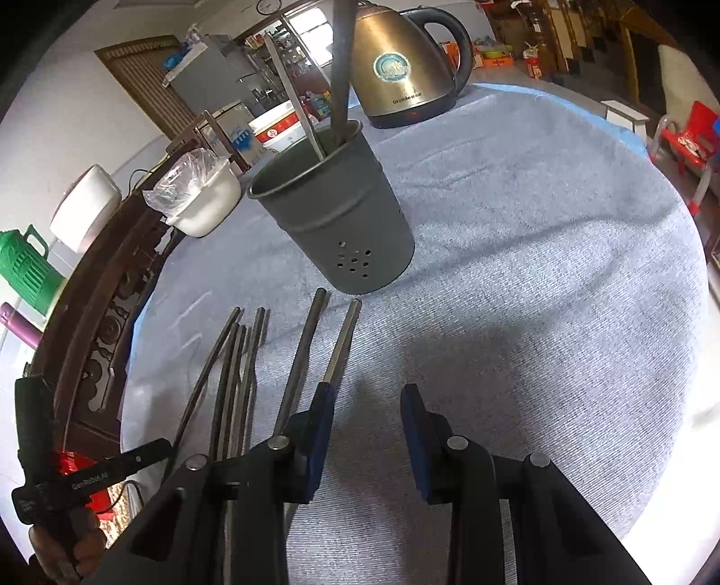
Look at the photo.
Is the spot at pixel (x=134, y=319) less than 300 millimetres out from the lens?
No
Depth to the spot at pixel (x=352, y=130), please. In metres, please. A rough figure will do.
Roughly 0.13 metres.
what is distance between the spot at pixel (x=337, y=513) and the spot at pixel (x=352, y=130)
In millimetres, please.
The distance is about 209 millimetres.
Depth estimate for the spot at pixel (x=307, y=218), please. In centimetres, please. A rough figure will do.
That's 14 centimetres.
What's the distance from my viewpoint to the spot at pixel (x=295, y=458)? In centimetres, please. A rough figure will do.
Around 7 centimetres.
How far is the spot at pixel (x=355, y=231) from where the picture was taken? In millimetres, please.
154 millimetres.
